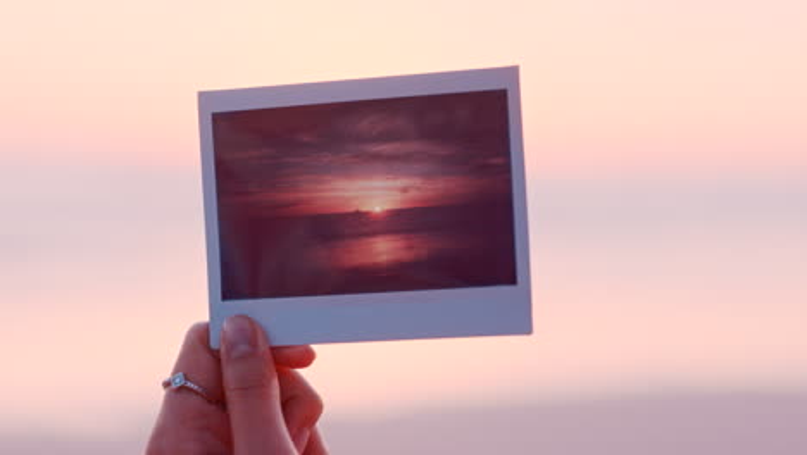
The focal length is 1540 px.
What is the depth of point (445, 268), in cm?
49.3
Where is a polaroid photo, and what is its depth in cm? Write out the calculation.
Position in the image: (368, 209)
Edge pixels: (206, 205), (523, 209)
Apparent span = sqrt((523 - 206)^2 + (209 - 205)^2) = 317 px
Actual span: about 10.2 cm
Distance from the camera = focal length * actual span / apparent span = 1540 * 10.2 / 317 = 49.6 cm
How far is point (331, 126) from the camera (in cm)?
49.6
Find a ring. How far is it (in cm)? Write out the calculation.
Position in the image: (192, 386)
Edge pixels: (166, 380), (223, 404)
Apparent span = sqrt((223 - 166)^2 + (404 - 380)^2) = 62 px
Actual span: about 2.1 cm
Distance from the camera = focal length * actual span / apparent span = 1540 * 2.1 / 62 = 52.2 cm
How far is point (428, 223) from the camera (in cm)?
49.3
